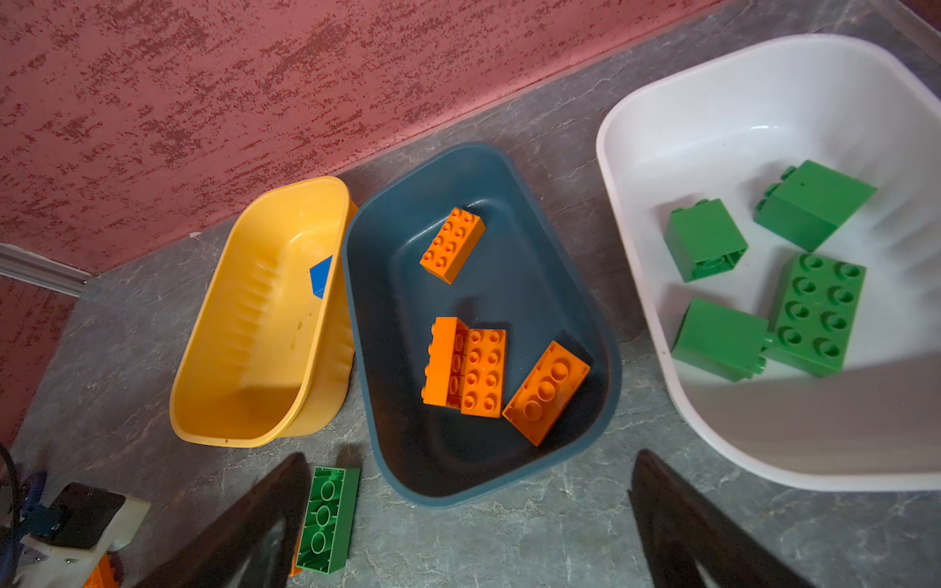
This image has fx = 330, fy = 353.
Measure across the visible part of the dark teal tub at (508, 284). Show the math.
Real span ≈ 16.4 cm
Edges: (358, 372), (577, 272)
Span in the image = √((577 - 358)² + (372 - 272)²) = 241 px
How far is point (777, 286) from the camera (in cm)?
22.1
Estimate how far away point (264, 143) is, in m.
0.44
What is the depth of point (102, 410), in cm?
44.2
